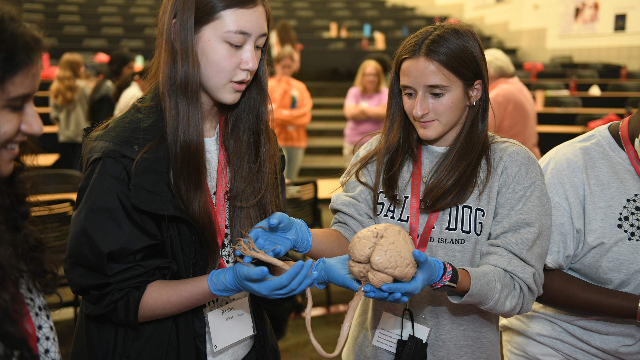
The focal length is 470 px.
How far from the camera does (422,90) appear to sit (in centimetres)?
134

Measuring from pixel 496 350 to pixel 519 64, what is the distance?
386 inches

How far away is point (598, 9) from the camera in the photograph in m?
8.85

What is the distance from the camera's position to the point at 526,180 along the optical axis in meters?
1.28

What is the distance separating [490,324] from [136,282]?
0.97 metres

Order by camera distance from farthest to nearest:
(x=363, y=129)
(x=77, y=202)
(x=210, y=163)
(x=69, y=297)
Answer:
(x=363, y=129)
(x=69, y=297)
(x=210, y=163)
(x=77, y=202)

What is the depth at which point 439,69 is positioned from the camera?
1318 millimetres

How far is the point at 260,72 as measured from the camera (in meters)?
1.37

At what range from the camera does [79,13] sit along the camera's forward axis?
1080 cm

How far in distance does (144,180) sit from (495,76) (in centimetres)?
306

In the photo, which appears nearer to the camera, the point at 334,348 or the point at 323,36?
the point at 334,348

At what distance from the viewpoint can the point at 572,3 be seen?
9344mm

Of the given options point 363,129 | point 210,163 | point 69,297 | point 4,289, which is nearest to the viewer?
point 4,289

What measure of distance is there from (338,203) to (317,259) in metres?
0.19

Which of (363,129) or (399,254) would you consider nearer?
(399,254)

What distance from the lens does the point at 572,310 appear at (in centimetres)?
131

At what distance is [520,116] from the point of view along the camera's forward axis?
3.36 meters

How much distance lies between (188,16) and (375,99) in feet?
11.4

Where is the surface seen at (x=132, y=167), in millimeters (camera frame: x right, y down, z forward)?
(-435, -30, 1081)

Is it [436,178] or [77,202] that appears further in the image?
[436,178]

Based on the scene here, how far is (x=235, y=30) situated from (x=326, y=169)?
237 inches

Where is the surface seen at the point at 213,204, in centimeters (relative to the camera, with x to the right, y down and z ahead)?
(-29, 7, 125)

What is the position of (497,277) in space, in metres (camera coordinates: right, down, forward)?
(0.44, 0.24, 1.16)
